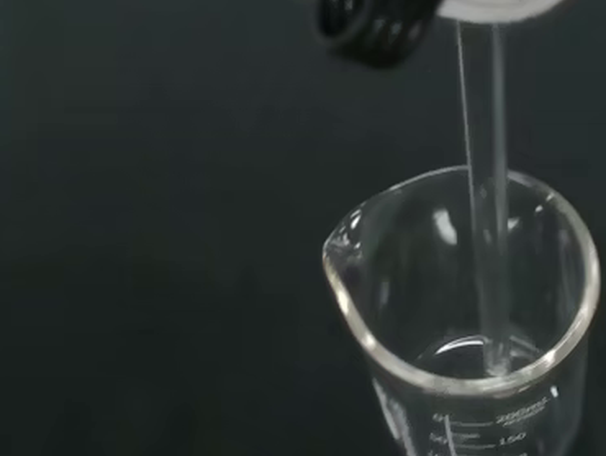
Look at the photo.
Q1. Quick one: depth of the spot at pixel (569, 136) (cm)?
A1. 39.7 centimetres

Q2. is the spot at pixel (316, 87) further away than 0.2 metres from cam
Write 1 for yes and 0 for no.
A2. 1

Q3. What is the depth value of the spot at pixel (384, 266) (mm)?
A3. 295 millimetres

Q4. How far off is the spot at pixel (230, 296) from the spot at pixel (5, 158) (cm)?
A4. 13.2 centimetres

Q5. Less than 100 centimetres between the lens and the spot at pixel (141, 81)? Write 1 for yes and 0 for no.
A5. 1

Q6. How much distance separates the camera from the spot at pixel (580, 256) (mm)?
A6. 259 millimetres

